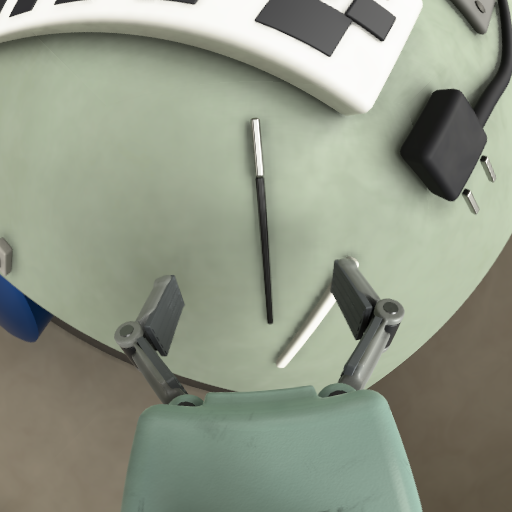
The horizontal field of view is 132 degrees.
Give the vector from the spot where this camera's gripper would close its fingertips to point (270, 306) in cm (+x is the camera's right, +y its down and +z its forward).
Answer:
(1.3, 2.9, 6.4)

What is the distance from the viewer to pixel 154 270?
18.2 centimetres

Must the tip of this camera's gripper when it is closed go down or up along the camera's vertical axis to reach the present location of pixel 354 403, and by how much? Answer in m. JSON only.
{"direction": "down", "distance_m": 0.020}

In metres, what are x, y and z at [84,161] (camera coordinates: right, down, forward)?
(-0.137, -0.076, 0.130)

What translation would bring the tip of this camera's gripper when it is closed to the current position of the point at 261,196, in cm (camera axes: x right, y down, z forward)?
(0.4, -5.8, 1.4)

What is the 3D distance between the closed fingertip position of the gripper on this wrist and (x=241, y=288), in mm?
62

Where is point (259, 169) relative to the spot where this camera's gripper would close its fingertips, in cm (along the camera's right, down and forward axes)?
(0.3, -7.2, 0.1)

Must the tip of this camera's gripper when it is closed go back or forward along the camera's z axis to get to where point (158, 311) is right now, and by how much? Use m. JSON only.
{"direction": "back", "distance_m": 0.033}

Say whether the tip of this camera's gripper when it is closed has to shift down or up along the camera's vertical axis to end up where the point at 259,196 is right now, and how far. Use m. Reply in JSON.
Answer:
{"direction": "up", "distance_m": 0.058}

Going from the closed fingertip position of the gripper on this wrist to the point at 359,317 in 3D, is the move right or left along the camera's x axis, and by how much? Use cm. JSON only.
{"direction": "right", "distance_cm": 5.0}

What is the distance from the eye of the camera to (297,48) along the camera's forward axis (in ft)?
0.257

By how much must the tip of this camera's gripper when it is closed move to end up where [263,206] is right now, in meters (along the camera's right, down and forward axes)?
(0.005, -0.051, 0.017)

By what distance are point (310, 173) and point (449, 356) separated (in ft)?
7.085

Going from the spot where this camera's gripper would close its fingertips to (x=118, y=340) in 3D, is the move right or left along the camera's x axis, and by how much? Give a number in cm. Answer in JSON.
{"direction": "left", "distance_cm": 6.2}

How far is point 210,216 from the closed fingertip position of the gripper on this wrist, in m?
0.062

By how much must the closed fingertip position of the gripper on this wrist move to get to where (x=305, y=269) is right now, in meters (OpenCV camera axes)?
(0.043, -0.005, 0.052)

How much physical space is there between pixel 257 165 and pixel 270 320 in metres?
0.142

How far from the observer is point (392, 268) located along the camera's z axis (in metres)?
0.192

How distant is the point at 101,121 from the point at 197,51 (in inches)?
3.39

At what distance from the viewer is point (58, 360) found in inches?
43.72
